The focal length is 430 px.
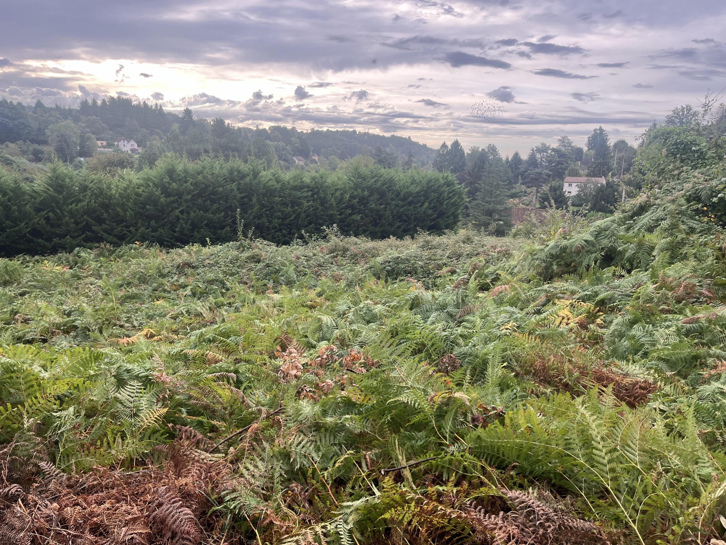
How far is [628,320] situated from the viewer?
3867 millimetres

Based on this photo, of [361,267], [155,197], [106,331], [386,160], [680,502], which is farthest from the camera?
[386,160]

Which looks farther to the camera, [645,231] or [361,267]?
[361,267]

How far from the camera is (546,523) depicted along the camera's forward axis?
130 cm

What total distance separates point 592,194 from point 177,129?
5604cm

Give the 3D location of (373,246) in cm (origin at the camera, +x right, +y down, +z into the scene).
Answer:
(31, -81, 1312)

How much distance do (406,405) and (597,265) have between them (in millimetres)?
5093

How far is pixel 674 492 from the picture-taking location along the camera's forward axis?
4.50 ft

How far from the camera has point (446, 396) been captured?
1.88 metres

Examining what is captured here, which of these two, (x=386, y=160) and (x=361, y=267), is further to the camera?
(x=386, y=160)

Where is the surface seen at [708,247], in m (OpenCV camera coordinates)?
(4.28, -0.31, 5.33)

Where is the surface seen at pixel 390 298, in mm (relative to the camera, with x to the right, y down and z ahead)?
(337, 319, 5332)

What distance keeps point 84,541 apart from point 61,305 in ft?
23.9

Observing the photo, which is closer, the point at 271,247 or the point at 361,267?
the point at 361,267

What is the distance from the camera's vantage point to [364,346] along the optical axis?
123 inches

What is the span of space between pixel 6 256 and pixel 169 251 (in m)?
5.48

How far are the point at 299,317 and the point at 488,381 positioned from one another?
2.57 metres

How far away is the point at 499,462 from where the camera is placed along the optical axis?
1.66 meters

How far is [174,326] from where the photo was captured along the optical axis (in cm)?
557

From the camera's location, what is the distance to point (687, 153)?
21578 millimetres

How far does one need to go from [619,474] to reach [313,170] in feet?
80.8

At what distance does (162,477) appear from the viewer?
168cm

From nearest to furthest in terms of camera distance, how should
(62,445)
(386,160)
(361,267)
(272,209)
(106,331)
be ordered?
(62,445)
(106,331)
(361,267)
(272,209)
(386,160)
